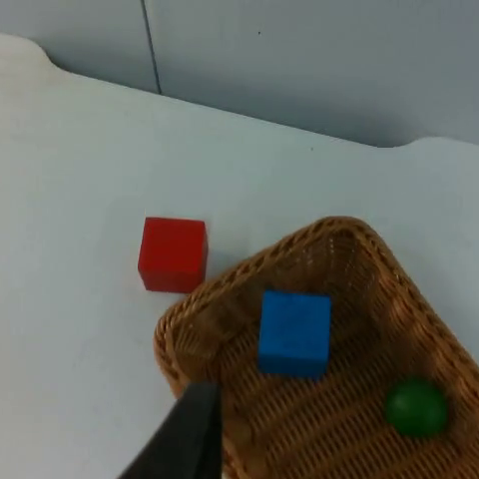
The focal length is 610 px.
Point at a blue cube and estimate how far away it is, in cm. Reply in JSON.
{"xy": [294, 319], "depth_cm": 43.4}
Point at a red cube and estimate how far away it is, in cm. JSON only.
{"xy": [173, 256], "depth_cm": 47.9}
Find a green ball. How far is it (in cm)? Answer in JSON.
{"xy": [416, 409], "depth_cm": 42.6}
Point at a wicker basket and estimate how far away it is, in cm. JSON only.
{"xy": [287, 428], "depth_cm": 45.4}
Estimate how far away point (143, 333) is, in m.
0.502
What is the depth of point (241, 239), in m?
0.539
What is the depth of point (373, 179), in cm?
56.6
